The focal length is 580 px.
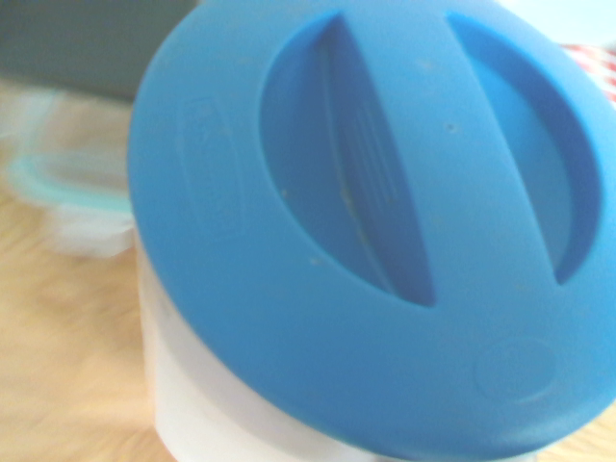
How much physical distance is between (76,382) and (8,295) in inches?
3.07

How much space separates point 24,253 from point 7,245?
1.3 cm

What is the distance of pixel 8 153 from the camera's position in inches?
15.75

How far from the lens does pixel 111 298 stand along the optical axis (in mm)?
420

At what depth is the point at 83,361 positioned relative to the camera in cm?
39.7

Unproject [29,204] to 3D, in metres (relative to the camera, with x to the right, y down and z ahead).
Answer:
(-0.207, -0.016, 0.435)

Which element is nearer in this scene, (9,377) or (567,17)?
(9,377)

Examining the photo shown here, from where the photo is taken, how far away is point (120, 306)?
41.9cm

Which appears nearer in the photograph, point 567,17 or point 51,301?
point 51,301

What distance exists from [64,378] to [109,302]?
0.058m

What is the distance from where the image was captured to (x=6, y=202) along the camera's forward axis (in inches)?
16.97

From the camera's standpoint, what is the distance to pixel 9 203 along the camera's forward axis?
0.431 m

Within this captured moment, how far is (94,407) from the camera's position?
38.6 centimetres

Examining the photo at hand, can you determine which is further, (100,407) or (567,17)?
(567,17)

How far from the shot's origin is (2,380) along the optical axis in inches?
14.99

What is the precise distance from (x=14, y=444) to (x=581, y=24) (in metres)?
0.688

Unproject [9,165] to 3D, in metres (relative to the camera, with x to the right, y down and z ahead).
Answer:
(-0.204, -0.042, 0.401)
